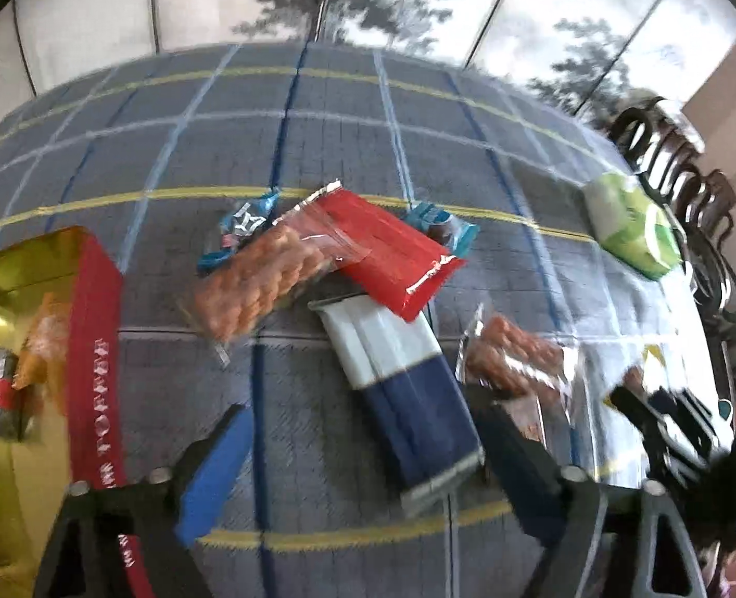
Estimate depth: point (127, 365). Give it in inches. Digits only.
5.7
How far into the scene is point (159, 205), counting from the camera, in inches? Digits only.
7.6
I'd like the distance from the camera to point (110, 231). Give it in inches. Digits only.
6.9
